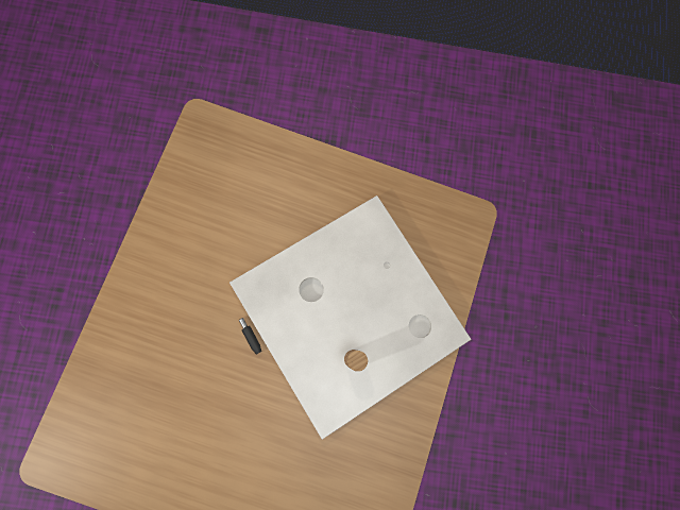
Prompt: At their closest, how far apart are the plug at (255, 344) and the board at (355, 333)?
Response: 0.5 cm

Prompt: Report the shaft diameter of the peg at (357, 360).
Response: 1.9 cm

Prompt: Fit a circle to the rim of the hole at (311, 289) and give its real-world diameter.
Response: 2.6 cm

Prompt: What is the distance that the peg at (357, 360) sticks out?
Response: 4.1 cm

